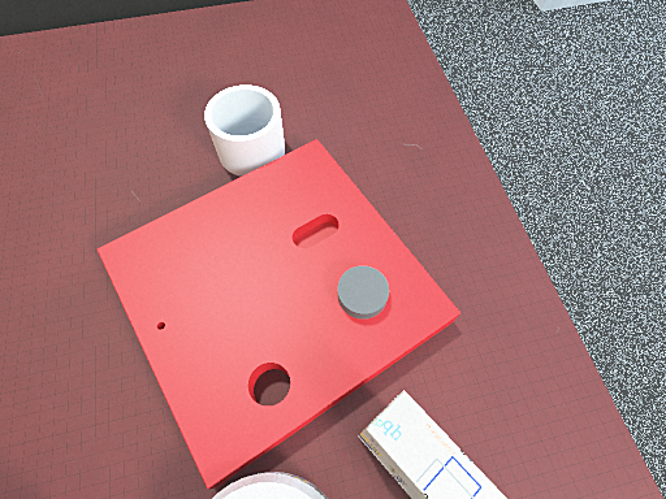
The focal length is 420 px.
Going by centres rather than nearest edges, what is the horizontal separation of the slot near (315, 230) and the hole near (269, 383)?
approximately 10.8 cm
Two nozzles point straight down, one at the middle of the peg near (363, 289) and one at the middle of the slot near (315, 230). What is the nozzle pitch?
approximately 5.8 cm
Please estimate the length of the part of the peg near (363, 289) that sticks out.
approximately 1.1 cm
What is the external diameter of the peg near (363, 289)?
approximately 3.3 cm
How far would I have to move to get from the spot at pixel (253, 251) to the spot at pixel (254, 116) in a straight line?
approximately 13.0 cm
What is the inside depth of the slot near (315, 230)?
approximately 1.2 cm
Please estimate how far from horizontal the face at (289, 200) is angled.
approximately 0 deg
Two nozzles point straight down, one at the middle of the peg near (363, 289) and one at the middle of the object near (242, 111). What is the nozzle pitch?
approximately 16.4 cm
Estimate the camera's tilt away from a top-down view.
approximately 27 deg
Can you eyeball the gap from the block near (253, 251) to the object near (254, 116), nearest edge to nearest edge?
approximately 0.7 cm
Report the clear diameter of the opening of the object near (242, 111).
approximately 4.7 cm
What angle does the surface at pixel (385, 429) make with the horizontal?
approximately 0 deg
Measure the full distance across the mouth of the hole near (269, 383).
approximately 2.5 cm
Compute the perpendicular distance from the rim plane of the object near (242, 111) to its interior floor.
approximately 4.0 cm
